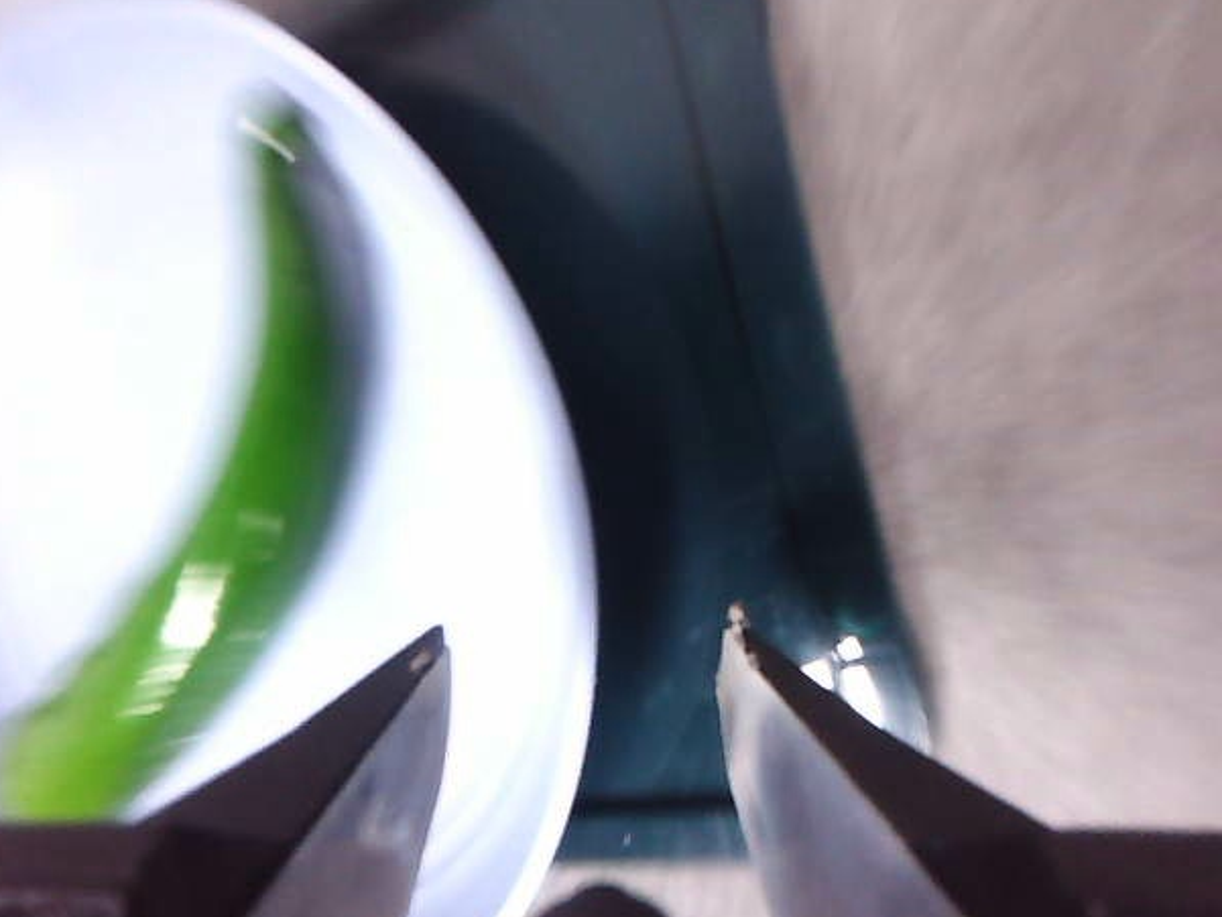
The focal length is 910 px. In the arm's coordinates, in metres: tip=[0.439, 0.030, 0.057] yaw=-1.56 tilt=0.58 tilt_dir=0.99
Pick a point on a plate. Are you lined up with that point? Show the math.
Plate: at (94, 318)
Going straight down, the gripper lands at: (701, 633)
Offset right in the picture ~ -0.144 m
Offset up in the picture ~ 0.059 m
Picture right, in the arm's axes = (cos(yaw), sin(yaw)) = (cos(-1.56), sin(-1.56)) = (0.011, -1.000)
Picture up, in the arm's axes = (-sin(yaw), cos(yaw)) = (1.000, 0.011)
Move = offset right * picture right + offset up * picture up = -0.144 * (0.011, -1.000) + 0.059 * (1.000, 0.011) = (0.057, 0.145) m
Target = tip + move = (0.439, 0.030) + (0.057, 0.145) = (0.496, 0.175) m
Length of the move = sqrt(0.057**2 + 0.145**2) = 0.156 m
Lined up (within 0.02 m)? 0.156 >= 0.02, so no
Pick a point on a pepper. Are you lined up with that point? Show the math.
Pepper: at (76, 759)
Going straight down, the gripper lands at: (701, 633)
Offset right in the picture ~ -0.123 m
Offset up in the picture ~ -0.035 m
Picture right, in the arm's axes = (cos(yaw), sin(yaw)) = (cos(-1.56), sin(-1.56)) = (0.011, -1.000)
Picture up, in the arm's axes = (-sin(yaw), cos(yaw)) = (1.000, 0.011)
Move = offset right * picture right + offset up * picture up = -0.123 * (0.011, -1.000) + (-0.035) * (1.000, 0.011) = (-0.036, 0.123) m
Target = tip + move = (0.439, 0.030) + (-0.036, 0.123) = (0.403, 0.153) m
Length of the move = sqrt((-0.036)**2 + 0.123**2) = 0.128 m
Lined up (within 0.02 m)? 0.128 >= 0.02, so no
